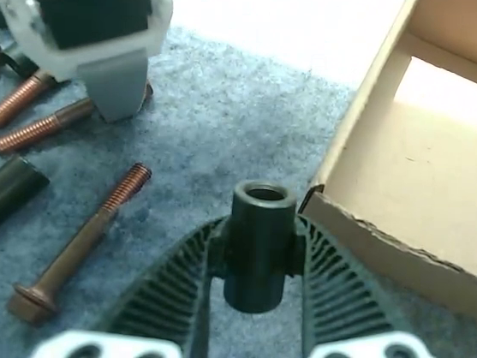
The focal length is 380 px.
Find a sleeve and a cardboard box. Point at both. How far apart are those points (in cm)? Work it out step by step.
Sleeve: at (254, 276), depth ≈ 10.7 cm
Cardboard box: at (398, 259), depth ≈ 14.4 cm
Difference across the image ≈ 5.2 cm
Depth difference = 14.4 - 10.7 = 3.7 cm
Distance = √(difference across the image² + depth difference²) = √(5.2² + 3.7²) = 6.4 cm
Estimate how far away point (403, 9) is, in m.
0.181
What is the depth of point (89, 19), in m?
0.125
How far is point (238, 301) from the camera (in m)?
0.110
